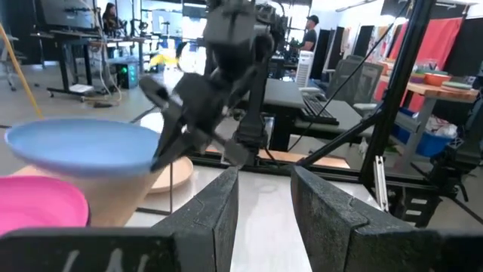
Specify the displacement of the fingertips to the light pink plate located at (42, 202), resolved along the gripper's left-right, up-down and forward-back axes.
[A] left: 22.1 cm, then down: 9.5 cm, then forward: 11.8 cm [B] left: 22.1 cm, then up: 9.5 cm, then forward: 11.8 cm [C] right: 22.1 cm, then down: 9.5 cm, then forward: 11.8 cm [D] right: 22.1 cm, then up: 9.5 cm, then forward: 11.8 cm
[A] left: 22.1 cm, then down: 9.5 cm, then forward: 11.8 cm
